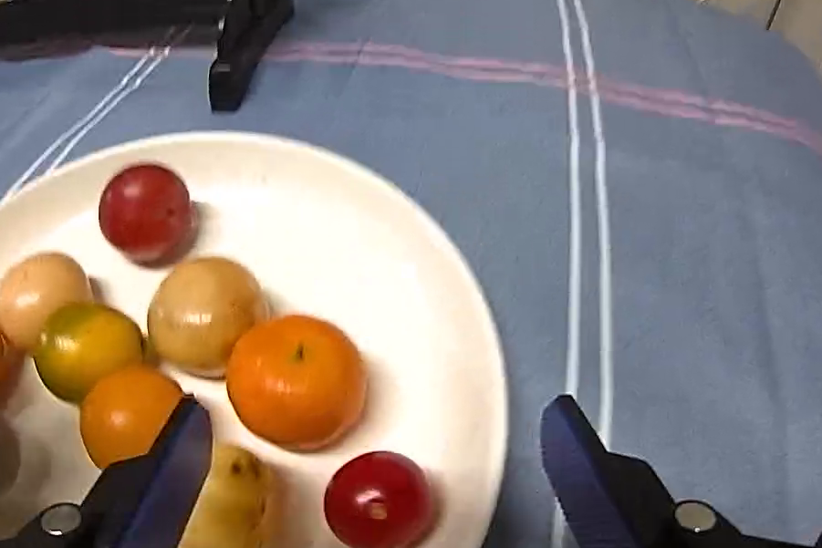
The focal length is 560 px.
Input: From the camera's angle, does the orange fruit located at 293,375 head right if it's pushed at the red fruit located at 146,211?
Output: No
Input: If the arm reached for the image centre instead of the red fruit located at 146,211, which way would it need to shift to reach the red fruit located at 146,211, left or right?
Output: Left
